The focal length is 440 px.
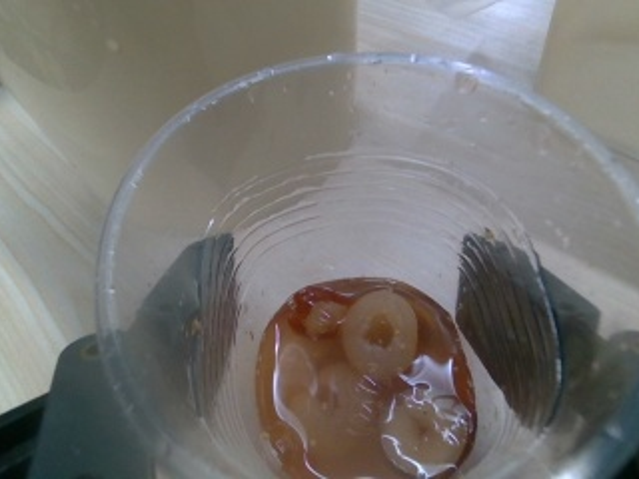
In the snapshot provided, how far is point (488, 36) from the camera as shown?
241 millimetres

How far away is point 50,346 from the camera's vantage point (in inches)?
6.35

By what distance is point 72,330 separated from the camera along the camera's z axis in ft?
0.538

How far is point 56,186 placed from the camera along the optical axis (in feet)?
0.702

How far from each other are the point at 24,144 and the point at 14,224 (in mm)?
62

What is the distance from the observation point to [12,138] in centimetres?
24.3

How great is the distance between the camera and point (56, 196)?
0.689 feet

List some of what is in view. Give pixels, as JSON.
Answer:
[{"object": "small clear plastic cup", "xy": [388, 270]}]

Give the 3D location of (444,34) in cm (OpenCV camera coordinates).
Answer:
(7.1, -11.7, 24.8)

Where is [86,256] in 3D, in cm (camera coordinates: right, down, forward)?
(-10.0, 0.7, 18.5)

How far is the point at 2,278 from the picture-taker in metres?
0.184

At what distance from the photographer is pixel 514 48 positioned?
0.764ft
